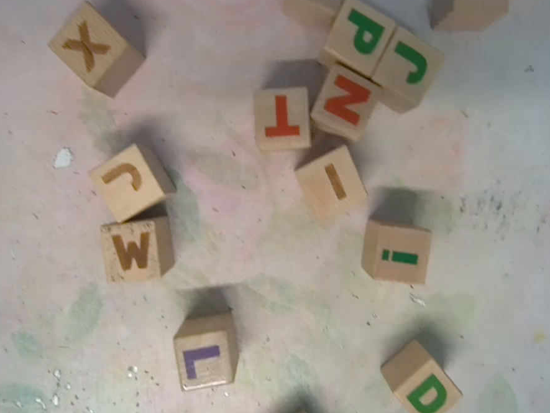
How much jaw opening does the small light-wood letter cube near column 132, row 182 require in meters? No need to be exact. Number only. 0.03
